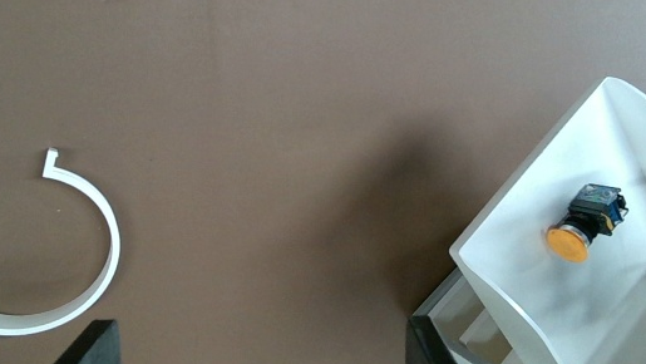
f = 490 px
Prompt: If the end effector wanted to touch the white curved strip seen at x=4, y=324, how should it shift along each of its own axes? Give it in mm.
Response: Shift 269 mm to the left, 135 mm down and 285 mm forward.

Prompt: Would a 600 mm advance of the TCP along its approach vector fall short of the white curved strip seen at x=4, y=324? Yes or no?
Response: No.

